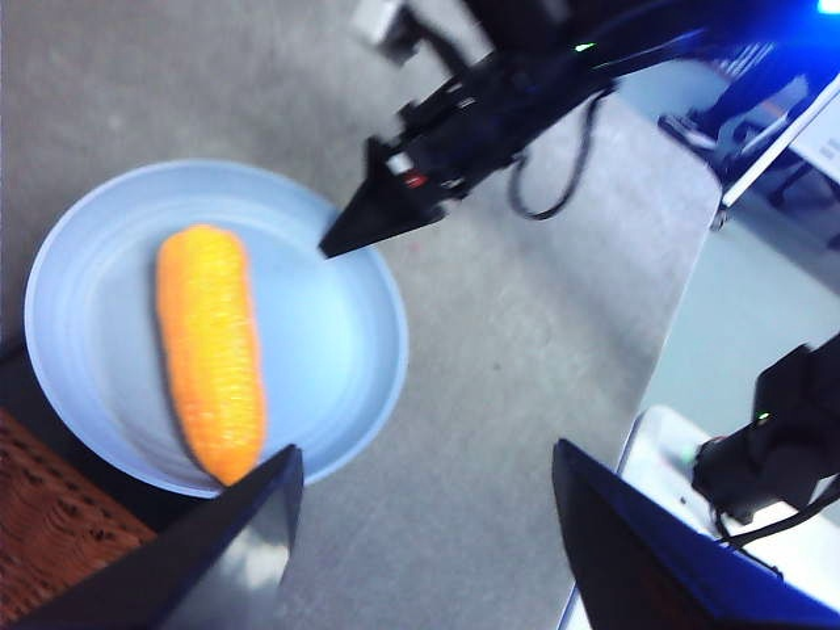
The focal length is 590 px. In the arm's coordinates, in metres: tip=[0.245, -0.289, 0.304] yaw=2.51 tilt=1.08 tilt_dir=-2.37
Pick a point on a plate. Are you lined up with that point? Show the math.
Plate: at (334, 328)
Spot straight below the gripper: below the image
Gap right in the image ≈ 0.000 m
Gap up in the image ≈ 0.220 m
Image right, in the arm's axes = (cos(yaw), sin(yaw)) = (cos(2.51), sin(2.51)) = (-0.807, 0.590)
Image up, in the arm's axes = (-sin(yaw), cos(yaw)) = (-0.590, -0.807)
Move = gap right · image right + gap up · image up = 0.000 · (-0.807, 0.590) + 0.220 · (-0.590, -0.807) = (-0.130, -0.178) m
Goal = tip + move = (0.245, -0.289) + (-0.130, -0.178) = (0.115, -0.467) m
Distance to move = √((-0.130)² + (-0.178)²) = 0.220 m
Lined up (within 0.02 m)? 0.220 ≥ 0.02, so no
